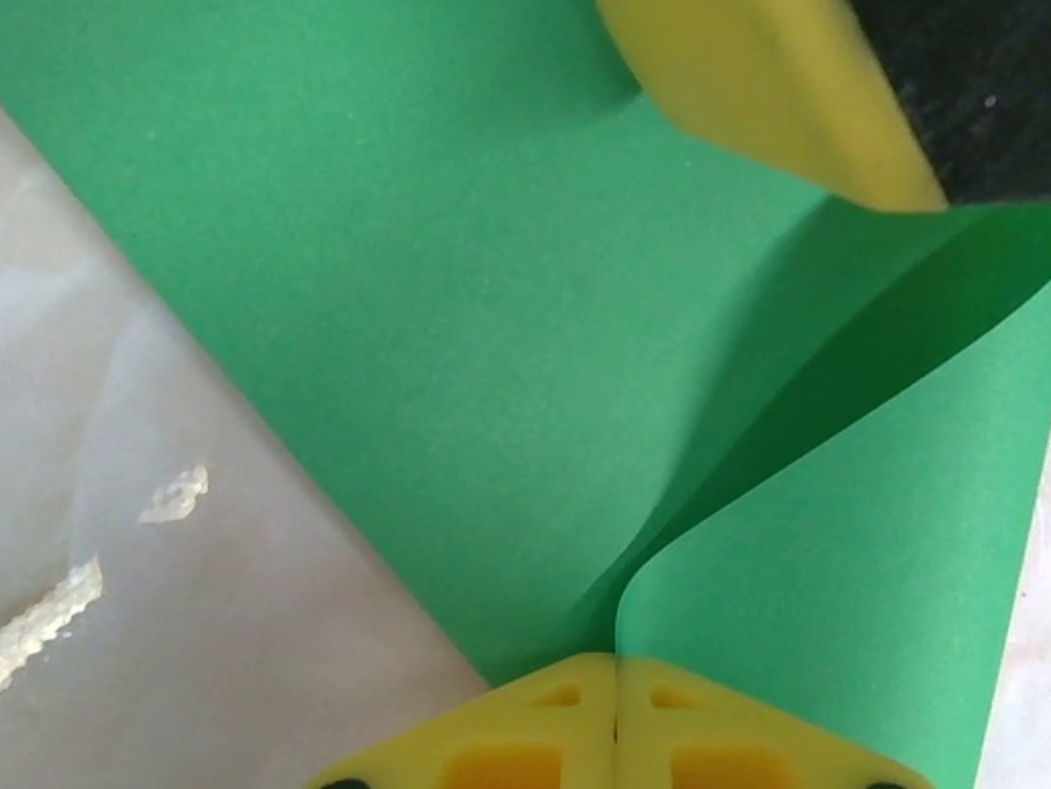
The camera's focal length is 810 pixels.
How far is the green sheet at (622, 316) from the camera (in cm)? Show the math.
Actual span ≈ 12.0 cm
Edge pixels: (51, 162), (1044, 430)
Apparent span = sqrt((1044 - 51)^2 + (430 - 162)^2) = 1029 px
Depth = focal length * actual span / apparent span = 810 * 12.0 / 1029 = 9.4 cm
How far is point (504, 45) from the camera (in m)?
0.08
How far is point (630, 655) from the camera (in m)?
0.10
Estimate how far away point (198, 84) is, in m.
0.08
